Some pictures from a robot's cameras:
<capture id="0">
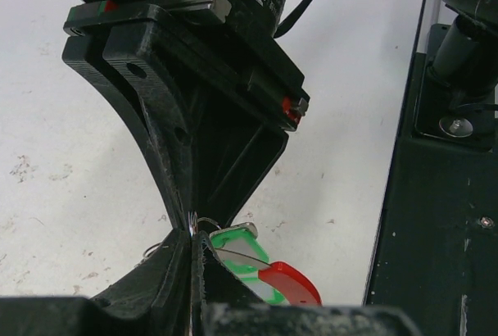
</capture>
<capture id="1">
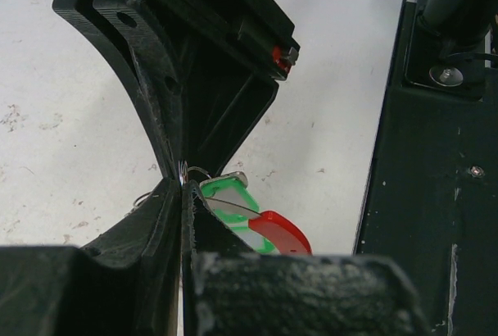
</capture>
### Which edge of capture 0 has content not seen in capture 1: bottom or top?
Top

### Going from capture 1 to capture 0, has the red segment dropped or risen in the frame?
Dropped

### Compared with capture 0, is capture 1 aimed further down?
Yes

